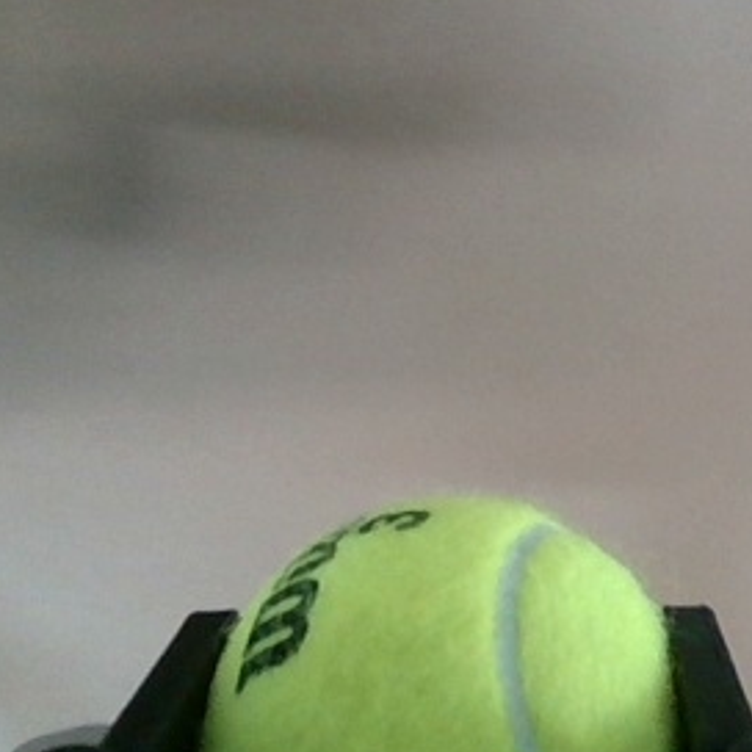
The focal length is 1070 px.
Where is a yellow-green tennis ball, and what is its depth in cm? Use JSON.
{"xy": [443, 700], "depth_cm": 10.9}
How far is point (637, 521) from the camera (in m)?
0.491
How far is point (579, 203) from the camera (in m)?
0.412
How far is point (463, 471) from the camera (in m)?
0.480
